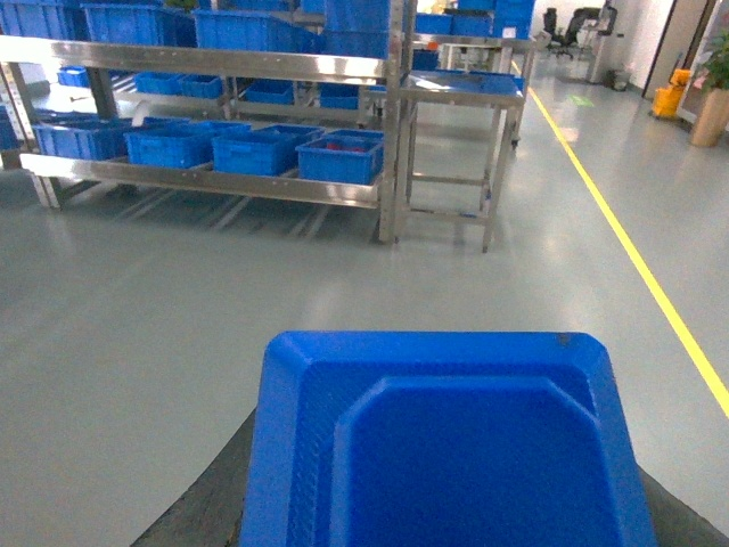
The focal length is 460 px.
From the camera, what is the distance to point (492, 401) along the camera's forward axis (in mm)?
62

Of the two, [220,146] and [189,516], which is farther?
[220,146]

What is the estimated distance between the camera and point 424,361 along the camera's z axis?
6.3cm

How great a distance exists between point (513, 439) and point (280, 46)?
2.35 metres

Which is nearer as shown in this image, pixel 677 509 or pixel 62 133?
pixel 677 509

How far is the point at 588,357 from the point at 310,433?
0.04m

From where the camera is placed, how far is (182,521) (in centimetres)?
6.4

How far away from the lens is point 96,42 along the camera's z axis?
1.99m

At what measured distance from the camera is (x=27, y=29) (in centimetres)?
201.5

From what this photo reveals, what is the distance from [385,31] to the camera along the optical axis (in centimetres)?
221.5

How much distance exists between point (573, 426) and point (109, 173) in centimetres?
266.2

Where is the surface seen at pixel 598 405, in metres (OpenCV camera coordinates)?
(0.031, 0.017, 0.064)

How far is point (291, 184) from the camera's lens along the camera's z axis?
2.18 meters

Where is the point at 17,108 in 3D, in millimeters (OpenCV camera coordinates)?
(-1799, -892, 2300)

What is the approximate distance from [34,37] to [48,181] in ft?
2.49

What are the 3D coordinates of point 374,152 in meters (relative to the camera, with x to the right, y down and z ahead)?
(-0.010, -0.636, 2.188)

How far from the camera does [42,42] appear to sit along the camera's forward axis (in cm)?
201.0

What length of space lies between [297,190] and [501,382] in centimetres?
221.0

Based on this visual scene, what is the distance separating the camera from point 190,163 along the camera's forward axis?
7.377 ft

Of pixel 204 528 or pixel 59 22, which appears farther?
pixel 59 22
